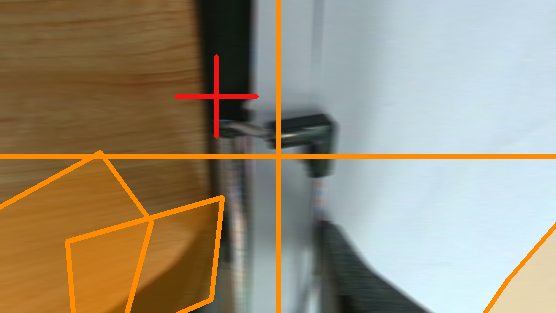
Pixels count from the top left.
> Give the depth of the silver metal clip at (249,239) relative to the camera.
roughly 5.9 inches
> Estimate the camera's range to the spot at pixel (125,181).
roughly 5.2 inches
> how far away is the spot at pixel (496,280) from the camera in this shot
roughly 9.0 inches
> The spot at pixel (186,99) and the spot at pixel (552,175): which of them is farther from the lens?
the spot at pixel (552,175)
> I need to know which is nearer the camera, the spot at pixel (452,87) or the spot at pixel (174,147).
the spot at pixel (174,147)
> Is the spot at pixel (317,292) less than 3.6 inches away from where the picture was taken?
no
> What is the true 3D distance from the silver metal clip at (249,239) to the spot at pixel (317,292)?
roughly 1.1 inches
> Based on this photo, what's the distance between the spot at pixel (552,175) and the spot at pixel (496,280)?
roughly 2.2 inches
